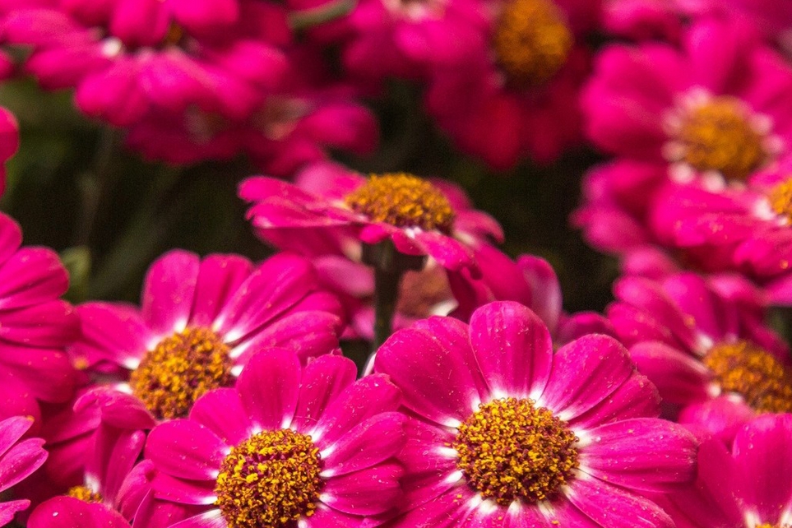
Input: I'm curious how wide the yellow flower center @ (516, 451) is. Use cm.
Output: 1.4 cm
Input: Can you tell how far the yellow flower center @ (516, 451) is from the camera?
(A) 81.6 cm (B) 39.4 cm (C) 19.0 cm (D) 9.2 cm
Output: (C)
